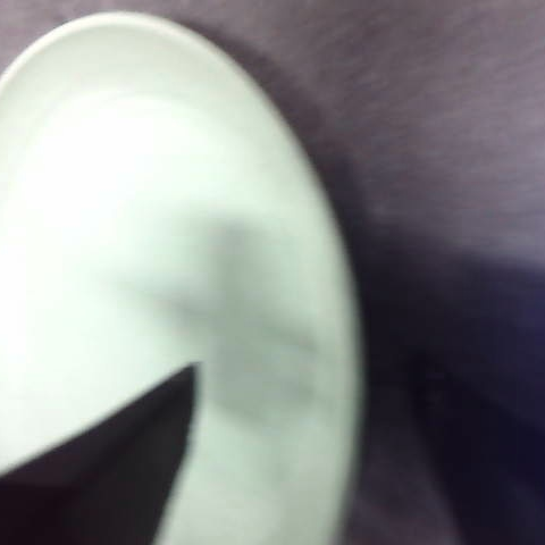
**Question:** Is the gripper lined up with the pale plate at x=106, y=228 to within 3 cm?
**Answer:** Nope

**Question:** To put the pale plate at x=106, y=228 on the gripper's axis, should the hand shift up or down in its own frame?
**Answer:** Up

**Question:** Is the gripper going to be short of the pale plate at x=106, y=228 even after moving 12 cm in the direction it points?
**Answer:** Nope

